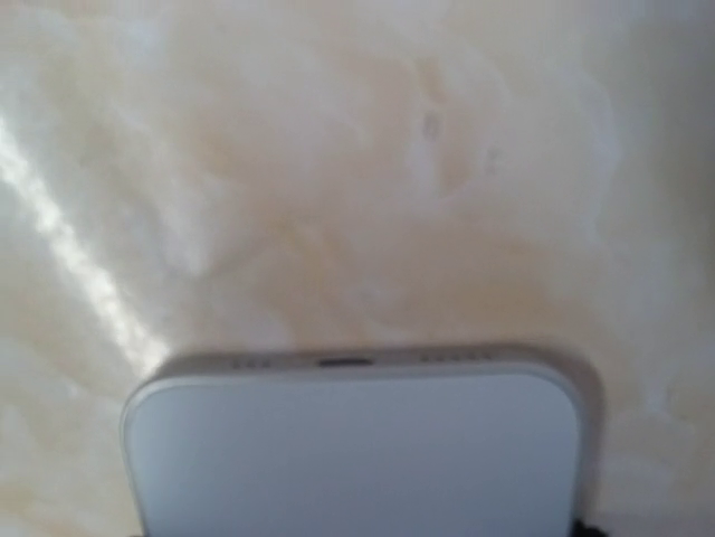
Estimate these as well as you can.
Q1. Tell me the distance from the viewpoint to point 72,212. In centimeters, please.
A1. Around 8.1 cm.

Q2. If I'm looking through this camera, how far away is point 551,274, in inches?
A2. Around 3.2 in.

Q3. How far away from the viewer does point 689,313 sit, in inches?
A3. Around 3.3 in.

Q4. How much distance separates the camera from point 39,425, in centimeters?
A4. Around 9.0 cm.

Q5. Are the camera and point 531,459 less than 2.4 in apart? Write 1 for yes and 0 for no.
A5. 0

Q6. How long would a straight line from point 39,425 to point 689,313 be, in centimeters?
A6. Around 11.1 cm.

